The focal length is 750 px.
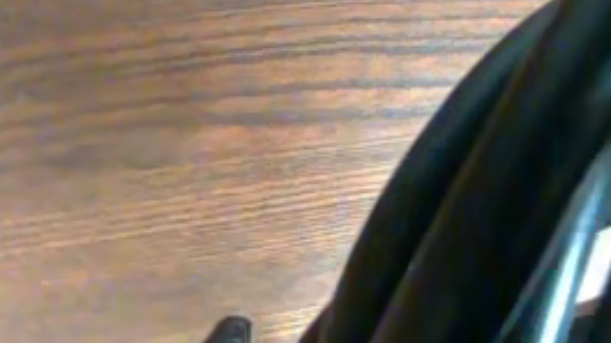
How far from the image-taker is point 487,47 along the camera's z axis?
25.1cm

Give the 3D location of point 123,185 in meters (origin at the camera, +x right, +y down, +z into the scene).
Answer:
(-0.054, 0.004, 0.228)

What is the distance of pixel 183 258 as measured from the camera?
237 mm

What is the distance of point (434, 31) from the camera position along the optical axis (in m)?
0.245

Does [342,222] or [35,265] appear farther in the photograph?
[342,222]

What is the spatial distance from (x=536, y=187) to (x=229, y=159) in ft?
0.590

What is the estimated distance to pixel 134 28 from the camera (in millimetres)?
220

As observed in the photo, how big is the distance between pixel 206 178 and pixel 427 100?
7.7 cm

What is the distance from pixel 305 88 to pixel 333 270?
0.061 meters

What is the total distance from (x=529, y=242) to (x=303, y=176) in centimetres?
18.3

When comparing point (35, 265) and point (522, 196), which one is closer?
point (522, 196)

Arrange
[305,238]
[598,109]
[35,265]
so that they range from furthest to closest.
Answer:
[305,238]
[35,265]
[598,109]

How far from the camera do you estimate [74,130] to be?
0.221 metres

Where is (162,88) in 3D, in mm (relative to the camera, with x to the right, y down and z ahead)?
(-43, -25, 225)

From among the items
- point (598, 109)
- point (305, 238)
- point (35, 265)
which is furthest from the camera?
point (305, 238)

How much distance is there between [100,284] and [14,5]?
85 millimetres

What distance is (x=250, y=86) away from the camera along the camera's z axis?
0.232m

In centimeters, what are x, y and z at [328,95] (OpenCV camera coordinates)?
(0.8, -2.5, 24.0)

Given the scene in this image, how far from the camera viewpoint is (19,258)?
0.224m

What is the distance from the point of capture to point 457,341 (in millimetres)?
62

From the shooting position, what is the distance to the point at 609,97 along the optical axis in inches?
2.32

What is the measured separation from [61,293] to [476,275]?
0.190 meters
